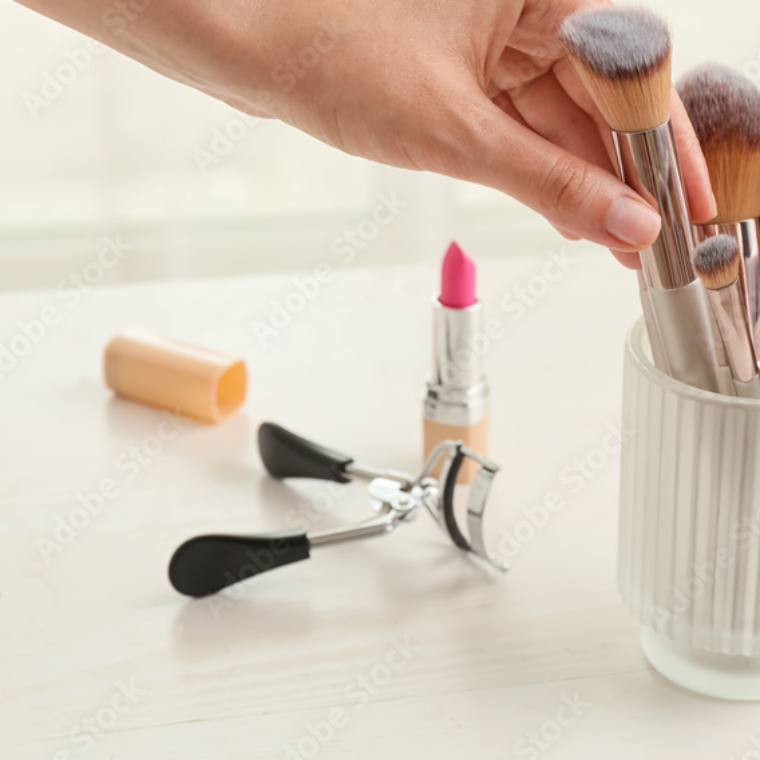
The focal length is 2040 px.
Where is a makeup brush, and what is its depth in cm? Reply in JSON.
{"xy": [648, 171], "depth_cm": 58.2}
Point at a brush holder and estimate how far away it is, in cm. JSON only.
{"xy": [749, 522], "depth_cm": 59.8}
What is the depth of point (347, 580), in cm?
67.3
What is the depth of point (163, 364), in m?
0.767
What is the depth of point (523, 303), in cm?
87.2
